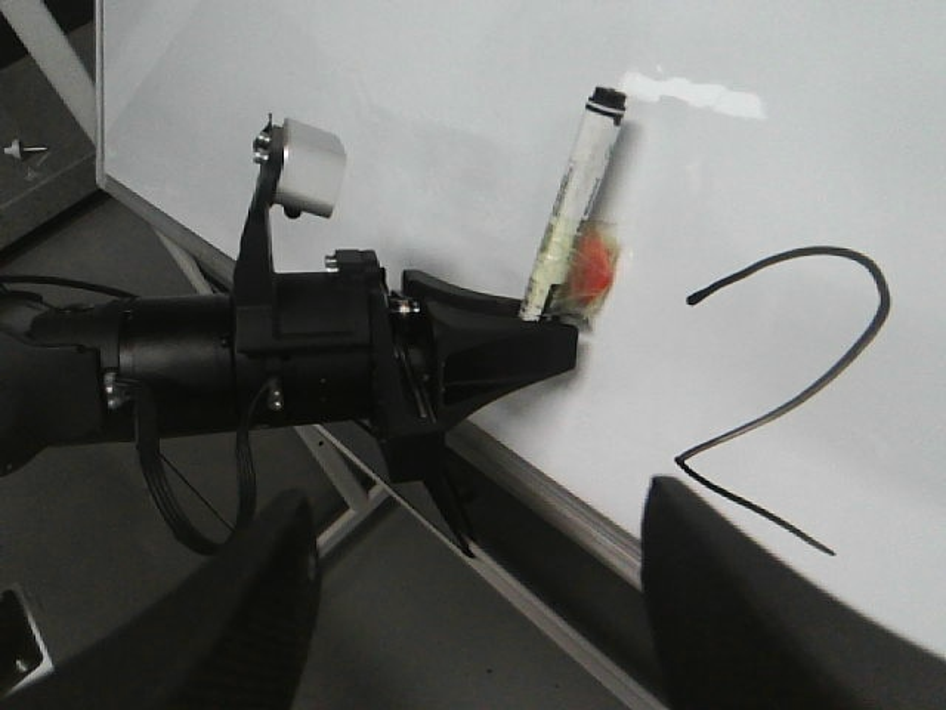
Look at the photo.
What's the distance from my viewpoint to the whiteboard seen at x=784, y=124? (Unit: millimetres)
252
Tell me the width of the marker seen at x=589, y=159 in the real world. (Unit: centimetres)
1.5
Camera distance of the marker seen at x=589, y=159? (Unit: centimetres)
28.8
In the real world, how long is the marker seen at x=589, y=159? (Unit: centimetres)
9.6
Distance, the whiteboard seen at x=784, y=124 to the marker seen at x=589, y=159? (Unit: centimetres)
7.1
